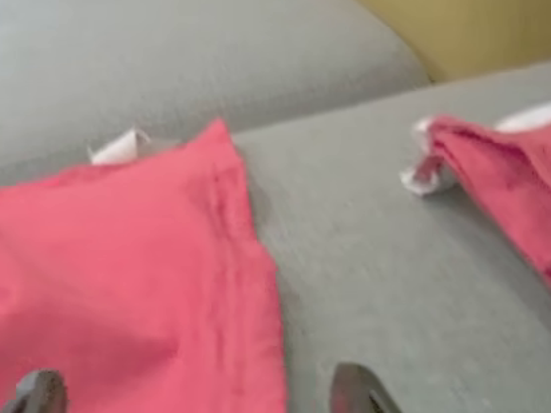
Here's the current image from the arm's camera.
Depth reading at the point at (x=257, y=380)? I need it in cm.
17.7 cm
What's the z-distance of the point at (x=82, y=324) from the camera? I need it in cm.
20.6 cm
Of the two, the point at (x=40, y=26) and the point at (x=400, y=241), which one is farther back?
the point at (x=40, y=26)
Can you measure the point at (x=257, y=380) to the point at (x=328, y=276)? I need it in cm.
7.3 cm
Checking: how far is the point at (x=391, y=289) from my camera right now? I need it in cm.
23.1 cm
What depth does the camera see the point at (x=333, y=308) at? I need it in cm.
22.5 cm
